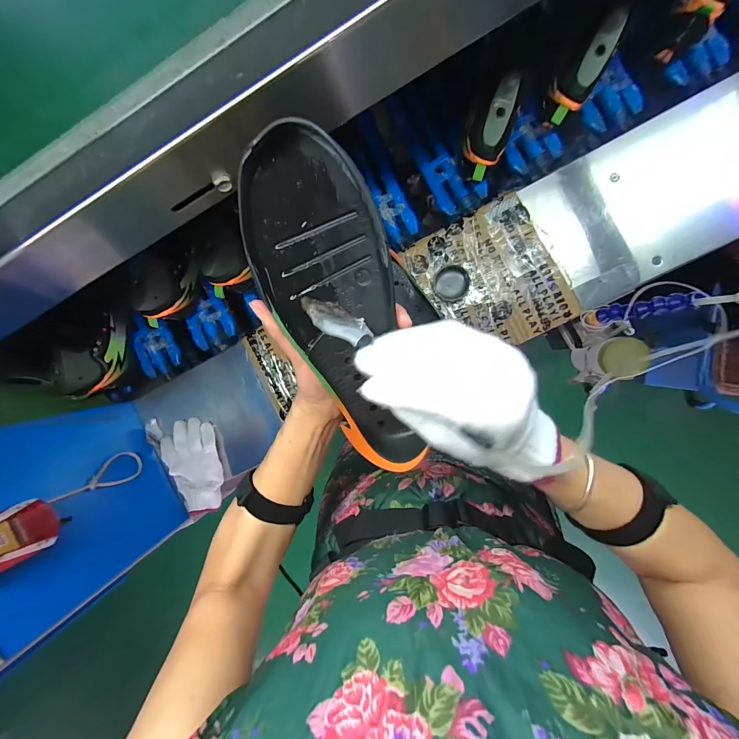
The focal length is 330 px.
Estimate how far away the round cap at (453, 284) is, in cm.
57.2
